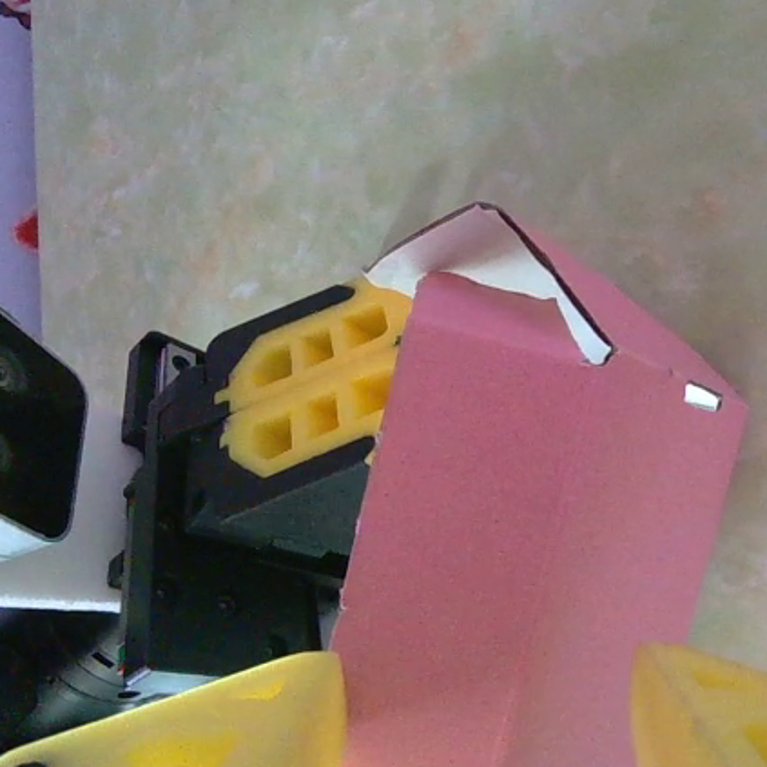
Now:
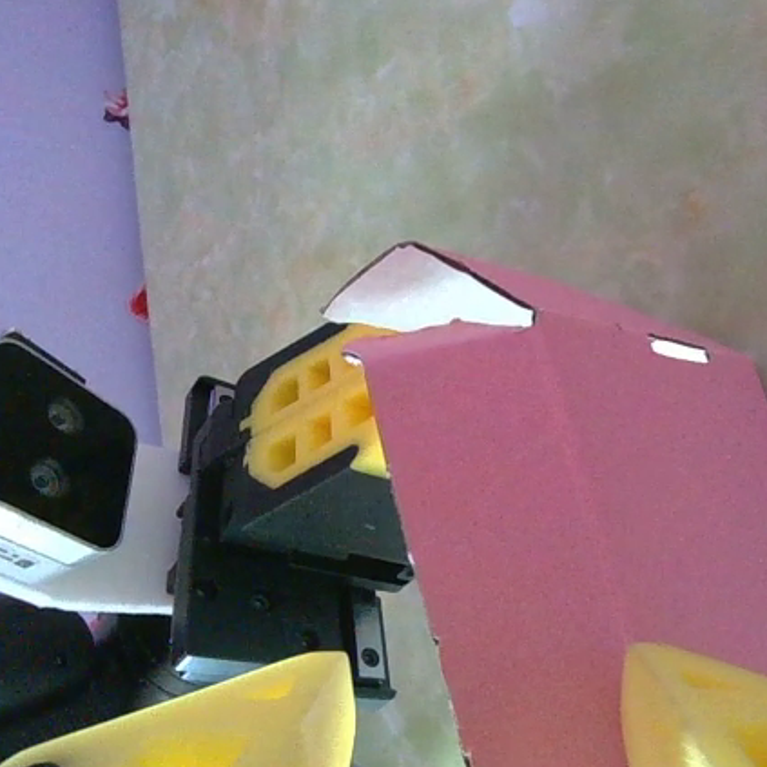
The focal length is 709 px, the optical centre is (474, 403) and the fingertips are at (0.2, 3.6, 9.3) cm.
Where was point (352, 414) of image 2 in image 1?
[364, 401]
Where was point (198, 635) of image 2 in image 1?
[159, 640]
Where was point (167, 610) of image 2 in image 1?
[110, 607]
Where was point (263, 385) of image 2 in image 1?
[245, 352]
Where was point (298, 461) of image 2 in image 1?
[294, 448]
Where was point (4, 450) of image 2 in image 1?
out of view
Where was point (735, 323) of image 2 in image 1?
[737, 335]
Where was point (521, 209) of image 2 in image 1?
[510, 183]
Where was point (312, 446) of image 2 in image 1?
[313, 433]
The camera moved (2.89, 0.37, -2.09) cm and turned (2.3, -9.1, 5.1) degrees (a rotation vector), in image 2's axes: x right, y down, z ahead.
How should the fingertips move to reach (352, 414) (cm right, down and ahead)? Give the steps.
Match in image 1: (364, 401)
Lens distortion: small
With the camera's turn undone = (364, 401) rotated by (-2.3, 9.1, -5.1) degrees = (479, 434)
Disparity in x = 479 - 352 = 127 px
Pixels from centre = 479 - 474 = 5 px
Depth = (focal length * move right - pixels from centre * move ahead) / disparity = (709 * 2.89 - 5 * (-2.09)) / 127 = (2049.01 - (-10.45)) / 127 = 2059.46 / 127 = 16.2 cm
Right of the camera = (x - centre x) * depth / focal length = (352 - 474) * 16.2 / 709 = -2.8 cm
Down from the camera = (y - centre y) * depth / focal length = (414 - 403) * 16.2 / 709 = 0.3 cm
Offset = (right, down, depth) - fingertips = (-2.8, 0.3, 16.2) - (0.2, 3.6, 9.3) = (-3.0, -3.3, 6.9) cm
Between the fingers? no
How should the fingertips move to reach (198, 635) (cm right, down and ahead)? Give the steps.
Match in image 1: (159, 640)
Lens distortion: small
With the camera's turn undone = (159, 640) rotated by (-2.3, 9.1, -5.1) degrees = (304, 680)
Disparity in x = 304 - 198 = 106 px
Pixels from centre = 304 - 474 = -170 px
Depth = (focal length * move right - pixels from centre * move ahead) / disparity = (709 * 2.89 - (-170) * (-2.09)) / 106 = (2049.01 - 355.3) / 106 = 1693.71 / 106 = 16.0 cm
Right of the camera = (x - centre x) * depth / focal length = (198 - 474) * 16.0 / 709 = -6.2 cm
Down from the camera = (y - centre y) * depth / focal length = (635 - 403) * 16.0 / 709 = 5.2 cm
Offset = (right, down, depth) - fingertips = (-6.2, 5.2, 16.0) - (0.2, 3.6, 9.3) = (-6.4, 1.6, 6.7) cm
Between the fingers? no
